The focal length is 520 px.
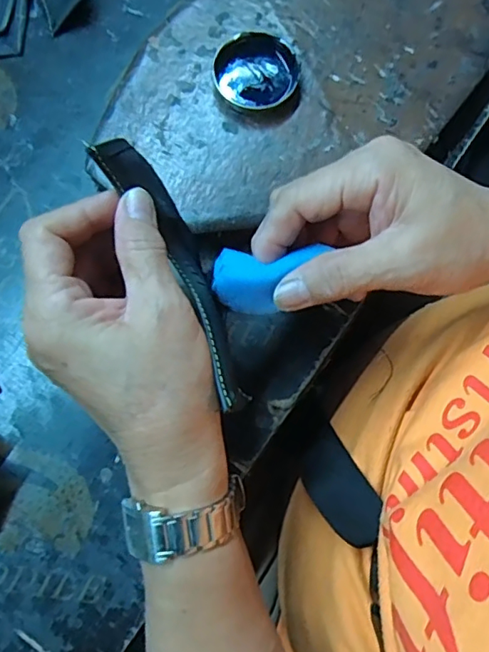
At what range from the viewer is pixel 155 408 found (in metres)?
0.205

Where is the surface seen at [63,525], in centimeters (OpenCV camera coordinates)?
(-9.8, 10.8, 28.3)

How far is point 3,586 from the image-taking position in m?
0.277

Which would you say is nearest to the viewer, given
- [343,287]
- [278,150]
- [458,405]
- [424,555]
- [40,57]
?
[424,555]

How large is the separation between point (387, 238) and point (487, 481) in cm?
10.4

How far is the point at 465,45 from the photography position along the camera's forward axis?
0.322m

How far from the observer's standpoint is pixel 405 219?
0.222 meters

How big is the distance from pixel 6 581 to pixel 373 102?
340 millimetres

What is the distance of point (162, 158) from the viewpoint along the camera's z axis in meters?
0.308

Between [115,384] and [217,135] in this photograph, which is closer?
[115,384]

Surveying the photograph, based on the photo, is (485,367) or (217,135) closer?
(485,367)

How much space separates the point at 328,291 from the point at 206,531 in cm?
11.3

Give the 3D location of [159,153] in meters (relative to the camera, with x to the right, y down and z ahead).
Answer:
(-0.050, -0.102, 0.308)

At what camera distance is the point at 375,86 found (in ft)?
1.042

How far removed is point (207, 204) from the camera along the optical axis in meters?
0.301

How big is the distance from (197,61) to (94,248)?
0.154 meters

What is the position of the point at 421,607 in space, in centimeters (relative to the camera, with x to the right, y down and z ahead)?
(6.5, 10.3, 19.1)

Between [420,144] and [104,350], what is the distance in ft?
0.741

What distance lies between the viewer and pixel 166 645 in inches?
8.67

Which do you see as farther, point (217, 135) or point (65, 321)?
point (217, 135)

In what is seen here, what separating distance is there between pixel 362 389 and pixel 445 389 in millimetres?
75

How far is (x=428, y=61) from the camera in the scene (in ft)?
1.047

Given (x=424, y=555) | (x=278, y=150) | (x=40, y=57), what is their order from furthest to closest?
(x=40, y=57) > (x=278, y=150) > (x=424, y=555)
